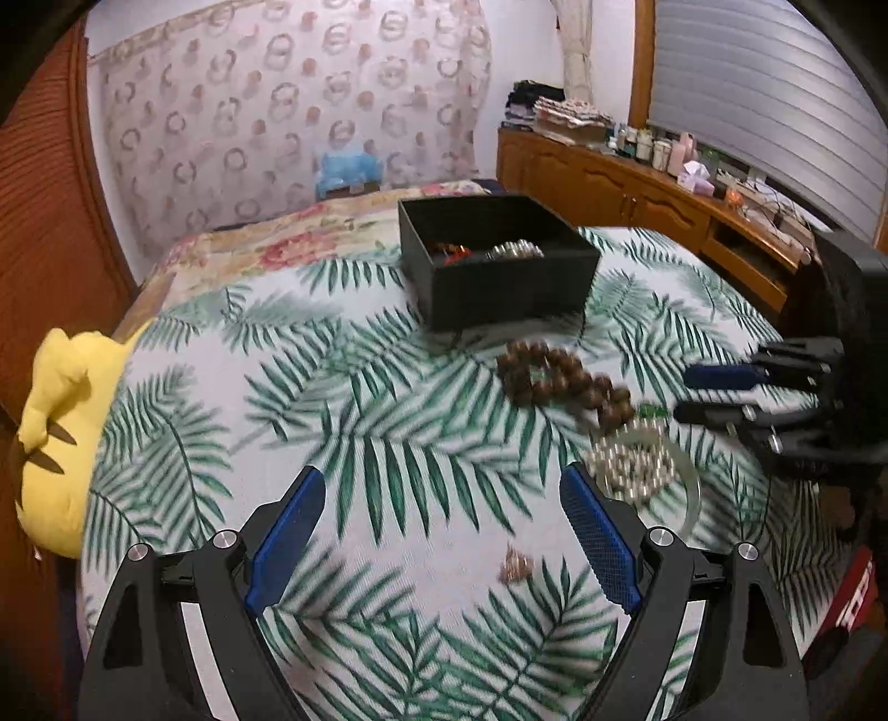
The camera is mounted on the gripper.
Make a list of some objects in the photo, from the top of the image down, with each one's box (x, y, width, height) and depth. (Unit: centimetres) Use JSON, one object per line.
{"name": "wooden cabinet", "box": [497, 134, 31, 58], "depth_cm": 179.1}
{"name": "pink bottle", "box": [667, 140, 21, 38], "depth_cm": 98.8}
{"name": "wooden cabinet", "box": [523, 142, 54, 82], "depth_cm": 158.2}
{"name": "wooden cabinet", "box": [573, 158, 62, 69], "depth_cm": 127.9}
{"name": "wooden cabinet", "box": [625, 184, 85, 70], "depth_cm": 107.0}
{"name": "black open box", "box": [398, 195, 203, 137], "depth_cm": 21.5}
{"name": "brown wooden bead bracelet", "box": [497, 341, 139, 92], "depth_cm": 20.3}

